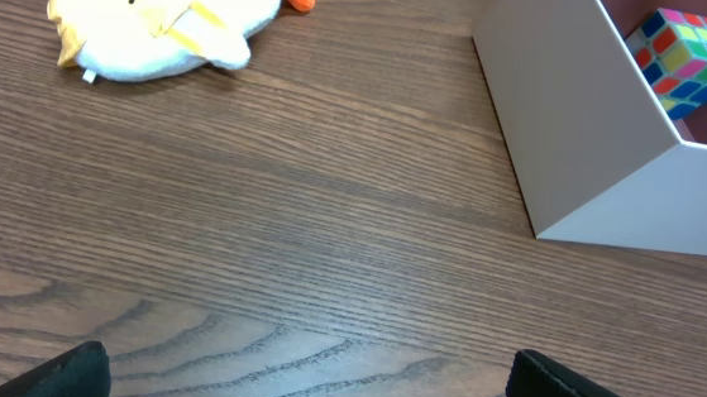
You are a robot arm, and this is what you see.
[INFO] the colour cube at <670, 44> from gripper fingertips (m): 0.373
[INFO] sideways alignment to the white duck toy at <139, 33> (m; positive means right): -0.090
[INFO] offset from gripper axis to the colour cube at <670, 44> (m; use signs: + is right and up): 0.265, 0.055
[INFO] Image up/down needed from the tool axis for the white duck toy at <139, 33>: up
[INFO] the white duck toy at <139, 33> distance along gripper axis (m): 0.163
